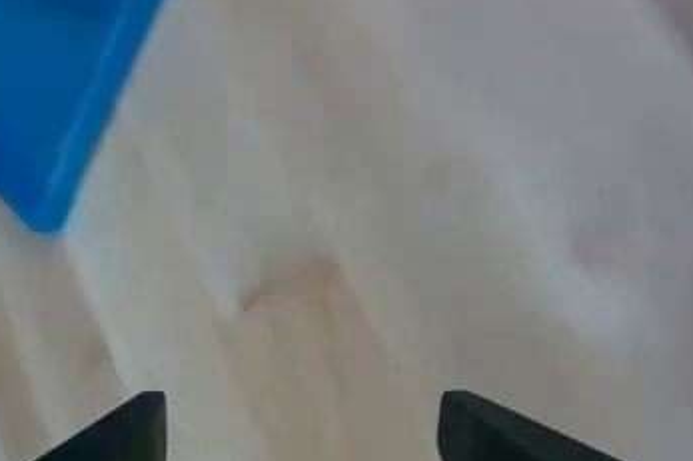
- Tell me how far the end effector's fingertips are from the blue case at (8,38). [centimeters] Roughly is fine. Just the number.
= 20
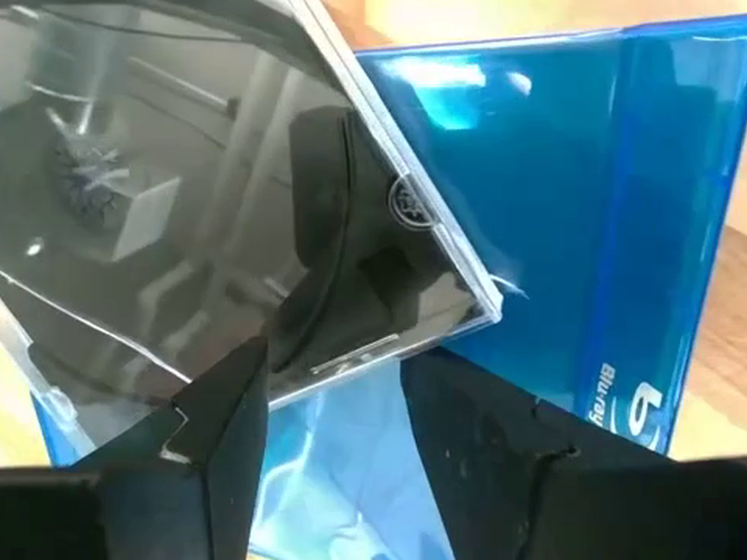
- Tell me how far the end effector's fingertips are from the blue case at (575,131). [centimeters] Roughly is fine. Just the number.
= 6
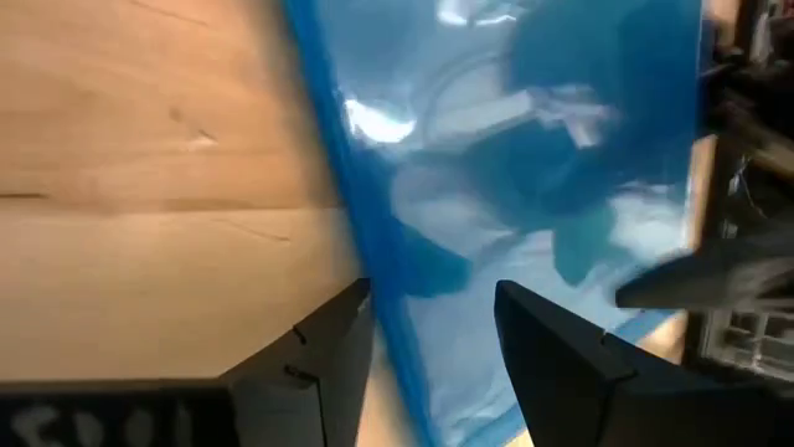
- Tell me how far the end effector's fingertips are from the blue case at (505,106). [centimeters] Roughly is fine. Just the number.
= 7
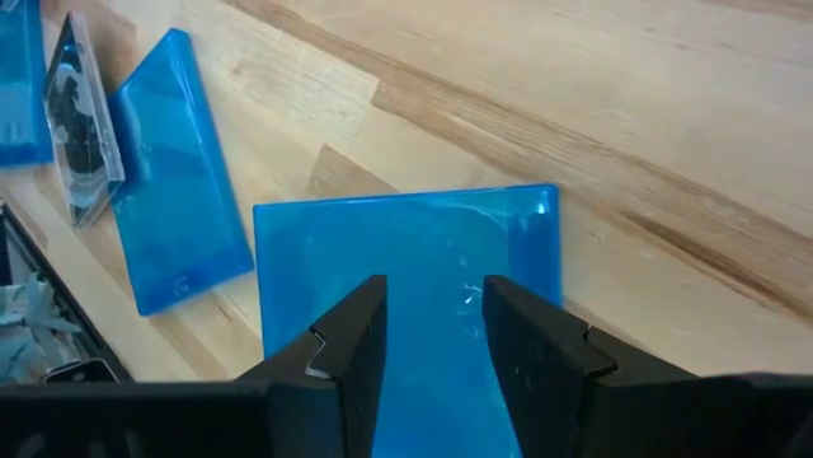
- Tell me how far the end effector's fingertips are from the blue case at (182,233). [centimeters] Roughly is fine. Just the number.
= 24
